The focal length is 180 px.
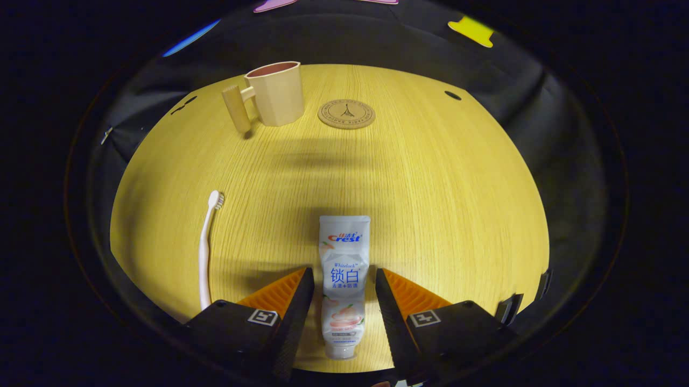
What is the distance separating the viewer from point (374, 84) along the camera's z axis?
1.123ft

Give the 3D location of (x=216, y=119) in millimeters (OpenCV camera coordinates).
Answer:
(-279, -196, 259)

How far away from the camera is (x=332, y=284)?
123 millimetres

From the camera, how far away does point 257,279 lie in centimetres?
14.3

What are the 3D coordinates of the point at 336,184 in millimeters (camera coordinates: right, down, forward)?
(-10, -18, 197)

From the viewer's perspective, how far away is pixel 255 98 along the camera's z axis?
184 mm

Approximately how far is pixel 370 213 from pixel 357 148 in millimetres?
106

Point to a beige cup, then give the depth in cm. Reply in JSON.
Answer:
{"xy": [275, 94], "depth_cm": 18.2}

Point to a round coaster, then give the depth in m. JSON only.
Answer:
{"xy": [346, 114], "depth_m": 0.255}

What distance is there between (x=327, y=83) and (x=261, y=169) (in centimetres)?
30.8

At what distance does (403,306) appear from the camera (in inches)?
3.19

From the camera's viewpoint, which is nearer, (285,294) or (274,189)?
(285,294)

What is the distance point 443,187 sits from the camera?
205mm

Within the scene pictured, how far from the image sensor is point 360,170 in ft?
0.682

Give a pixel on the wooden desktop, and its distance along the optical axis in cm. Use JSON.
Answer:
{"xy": [441, 204], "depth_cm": 19.2}

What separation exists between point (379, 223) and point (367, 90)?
1.123ft

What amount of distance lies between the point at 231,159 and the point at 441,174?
0.993 feet

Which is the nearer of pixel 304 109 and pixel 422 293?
pixel 422 293

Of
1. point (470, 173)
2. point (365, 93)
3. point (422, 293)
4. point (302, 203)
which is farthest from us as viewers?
point (365, 93)

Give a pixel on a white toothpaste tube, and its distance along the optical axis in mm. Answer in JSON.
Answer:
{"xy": [344, 263], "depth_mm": 128}

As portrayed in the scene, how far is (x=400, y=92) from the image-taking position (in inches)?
12.96

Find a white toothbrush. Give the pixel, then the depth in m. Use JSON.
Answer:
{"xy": [204, 252], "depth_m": 0.140}
